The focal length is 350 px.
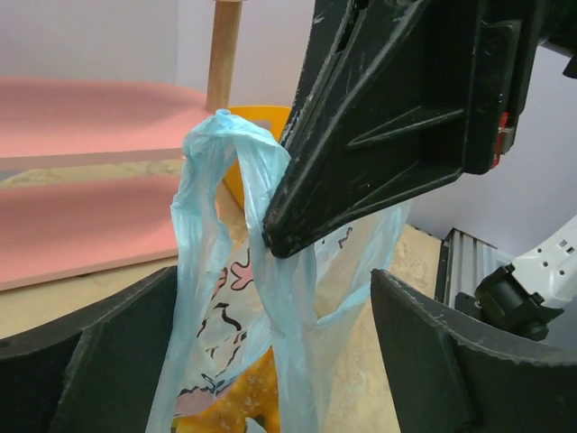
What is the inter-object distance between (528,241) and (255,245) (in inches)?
30.59

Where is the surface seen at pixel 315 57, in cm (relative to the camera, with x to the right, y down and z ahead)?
(0.6, -5.1, 10.9)

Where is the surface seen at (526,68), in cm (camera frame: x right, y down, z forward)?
(7.8, -5.1, 11.6)

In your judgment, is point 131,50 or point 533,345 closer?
point 533,345

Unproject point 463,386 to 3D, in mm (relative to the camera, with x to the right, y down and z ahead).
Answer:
(35, 35, 72)

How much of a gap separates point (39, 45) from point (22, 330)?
436 millimetres

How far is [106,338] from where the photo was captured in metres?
0.090

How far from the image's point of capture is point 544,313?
41.6 cm

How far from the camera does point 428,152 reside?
0.432 ft

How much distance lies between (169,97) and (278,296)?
0.442m

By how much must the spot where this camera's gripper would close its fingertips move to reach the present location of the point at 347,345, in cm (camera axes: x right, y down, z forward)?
(8.1, 14.9, 33.2)

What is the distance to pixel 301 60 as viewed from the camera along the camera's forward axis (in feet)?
2.334

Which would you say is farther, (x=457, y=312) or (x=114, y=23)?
(x=114, y=23)

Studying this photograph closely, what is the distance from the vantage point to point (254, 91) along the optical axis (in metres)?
0.787

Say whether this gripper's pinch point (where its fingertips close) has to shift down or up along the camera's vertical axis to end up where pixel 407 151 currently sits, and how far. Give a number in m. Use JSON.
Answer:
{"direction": "up", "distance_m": 0.049}

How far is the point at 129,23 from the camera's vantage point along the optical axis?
66.6 centimetres

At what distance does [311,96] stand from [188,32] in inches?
32.01

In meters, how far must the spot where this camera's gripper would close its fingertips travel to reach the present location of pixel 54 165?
0.306

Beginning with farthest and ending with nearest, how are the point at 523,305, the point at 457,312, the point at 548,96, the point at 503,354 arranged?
the point at 548,96, the point at 523,305, the point at 457,312, the point at 503,354

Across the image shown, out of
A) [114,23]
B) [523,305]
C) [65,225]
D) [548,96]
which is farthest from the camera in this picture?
[114,23]

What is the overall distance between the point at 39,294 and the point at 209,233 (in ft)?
1.369

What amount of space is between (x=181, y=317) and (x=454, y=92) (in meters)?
0.127

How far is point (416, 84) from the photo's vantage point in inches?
4.63

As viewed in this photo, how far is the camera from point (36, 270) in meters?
0.420

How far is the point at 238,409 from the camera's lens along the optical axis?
1.008 feet

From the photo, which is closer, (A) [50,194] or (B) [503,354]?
(B) [503,354]

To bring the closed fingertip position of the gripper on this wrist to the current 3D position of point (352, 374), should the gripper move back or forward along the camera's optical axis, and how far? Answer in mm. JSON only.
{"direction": "forward", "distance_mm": 303}
